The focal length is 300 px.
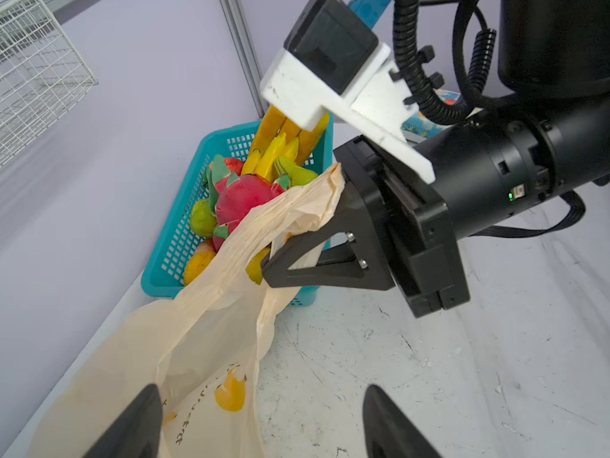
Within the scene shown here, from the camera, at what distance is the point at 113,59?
0.457 meters

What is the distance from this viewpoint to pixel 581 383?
0.338m

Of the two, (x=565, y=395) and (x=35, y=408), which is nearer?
(x=565, y=395)

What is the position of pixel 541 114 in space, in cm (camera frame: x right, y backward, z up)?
(11.1, -16.1, 5.1)

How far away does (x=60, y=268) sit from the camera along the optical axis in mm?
438

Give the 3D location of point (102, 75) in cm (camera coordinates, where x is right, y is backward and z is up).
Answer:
(-32.6, -44.5, 23.0)

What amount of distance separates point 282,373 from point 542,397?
0.271 m

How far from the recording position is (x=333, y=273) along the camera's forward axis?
19.8 cm

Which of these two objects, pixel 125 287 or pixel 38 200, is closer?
pixel 38 200

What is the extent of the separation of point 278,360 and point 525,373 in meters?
0.272

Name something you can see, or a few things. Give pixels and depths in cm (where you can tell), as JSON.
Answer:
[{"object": "fake fruits", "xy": [242, 193], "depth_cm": 37.7}, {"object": "teal basket", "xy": [177, 245], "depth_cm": 45.7}, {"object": "plastic bag", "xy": [196, 338]}]

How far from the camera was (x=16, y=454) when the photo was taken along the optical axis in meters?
0.380

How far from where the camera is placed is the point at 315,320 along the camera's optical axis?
16.87 inches

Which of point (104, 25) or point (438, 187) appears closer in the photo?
point (438, 187)

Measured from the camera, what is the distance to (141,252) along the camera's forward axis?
567 millimetres

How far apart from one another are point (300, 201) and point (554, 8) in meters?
0.123

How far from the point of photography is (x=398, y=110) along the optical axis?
5.72 inches

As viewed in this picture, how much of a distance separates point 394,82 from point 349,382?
1.083 ft
